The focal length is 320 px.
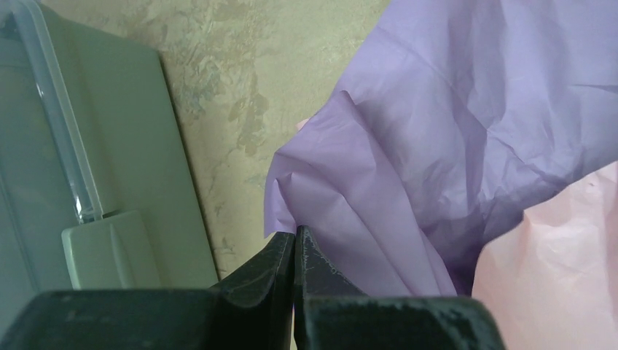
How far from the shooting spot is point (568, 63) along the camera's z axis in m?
0.180

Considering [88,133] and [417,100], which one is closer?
[417,100]

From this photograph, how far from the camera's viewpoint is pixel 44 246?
0.215m

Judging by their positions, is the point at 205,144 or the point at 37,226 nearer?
the point at 37,226

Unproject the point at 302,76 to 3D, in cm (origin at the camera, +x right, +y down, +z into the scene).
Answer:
(-0.9, -8.2, 26.0)

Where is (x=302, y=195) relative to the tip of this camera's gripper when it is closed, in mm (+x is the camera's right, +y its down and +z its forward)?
(2, -15, 5)

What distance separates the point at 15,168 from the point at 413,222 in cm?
25.7

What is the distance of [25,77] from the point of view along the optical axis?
0.218 metres

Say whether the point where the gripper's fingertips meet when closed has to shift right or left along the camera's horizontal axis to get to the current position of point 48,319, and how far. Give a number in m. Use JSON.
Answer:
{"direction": "left", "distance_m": 0.019}

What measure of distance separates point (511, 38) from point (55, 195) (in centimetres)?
32.3

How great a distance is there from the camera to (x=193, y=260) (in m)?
0.311

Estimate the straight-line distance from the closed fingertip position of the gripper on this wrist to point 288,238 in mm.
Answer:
31

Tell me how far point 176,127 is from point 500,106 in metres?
0.290

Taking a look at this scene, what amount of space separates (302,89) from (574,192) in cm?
19.6

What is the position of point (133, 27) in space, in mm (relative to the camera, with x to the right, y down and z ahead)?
(-197, -163, 341)

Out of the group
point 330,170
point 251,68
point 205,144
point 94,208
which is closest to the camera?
point 330,170

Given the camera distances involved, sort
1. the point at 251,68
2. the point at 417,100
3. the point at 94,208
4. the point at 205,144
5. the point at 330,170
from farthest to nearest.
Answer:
1. the point at 205,144
2. the point at 251,68
3. the point at 94,208
4. the point at 417,100
5. the point at 330,170

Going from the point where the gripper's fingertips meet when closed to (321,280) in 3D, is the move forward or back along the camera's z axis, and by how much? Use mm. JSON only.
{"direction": "back", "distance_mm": 68}

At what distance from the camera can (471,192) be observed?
201 mm

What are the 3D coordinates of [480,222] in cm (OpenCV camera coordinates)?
(11.0, 3.0, 20.4)

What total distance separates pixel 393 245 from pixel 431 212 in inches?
2.17

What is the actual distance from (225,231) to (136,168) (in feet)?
0.357

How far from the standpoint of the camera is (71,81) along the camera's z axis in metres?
0.233

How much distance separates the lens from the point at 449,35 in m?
0.195

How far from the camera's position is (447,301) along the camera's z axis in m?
0.033

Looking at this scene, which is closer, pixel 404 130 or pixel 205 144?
pixel 404 130

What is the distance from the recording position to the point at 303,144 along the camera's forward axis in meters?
0.178
